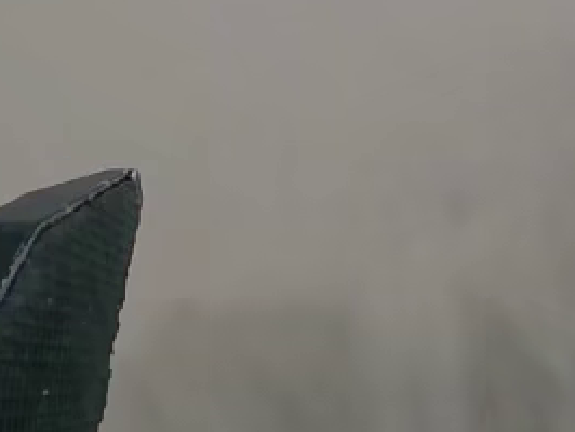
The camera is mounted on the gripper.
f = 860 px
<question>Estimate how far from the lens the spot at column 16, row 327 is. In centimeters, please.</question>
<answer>7.2 cm</answer>
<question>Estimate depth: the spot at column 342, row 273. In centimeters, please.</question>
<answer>23.2 cm</answer>
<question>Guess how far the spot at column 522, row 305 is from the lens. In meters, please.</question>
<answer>0.210 m</answer>
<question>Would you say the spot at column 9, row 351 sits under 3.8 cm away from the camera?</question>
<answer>no</answer>
